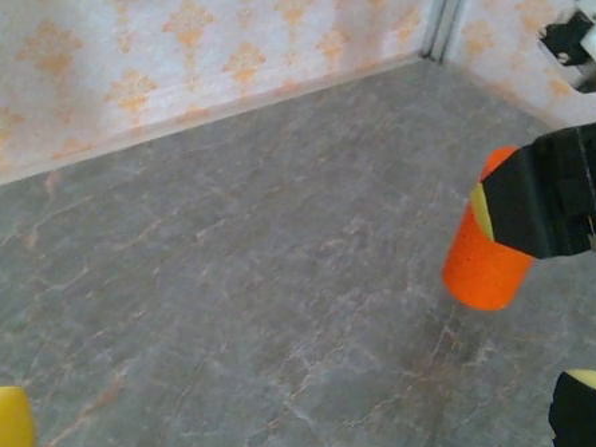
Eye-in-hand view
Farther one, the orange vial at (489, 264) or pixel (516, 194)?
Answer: orange vial at (489, 264)
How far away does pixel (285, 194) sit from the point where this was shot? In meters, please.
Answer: 0.510
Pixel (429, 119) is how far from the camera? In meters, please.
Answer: 0.646
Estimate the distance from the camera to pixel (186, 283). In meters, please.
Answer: 0.415
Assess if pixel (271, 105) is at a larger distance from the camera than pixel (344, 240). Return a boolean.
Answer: True
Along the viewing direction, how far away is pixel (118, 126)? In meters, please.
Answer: 0.566
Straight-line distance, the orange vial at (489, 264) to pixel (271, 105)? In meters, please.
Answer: 0.367
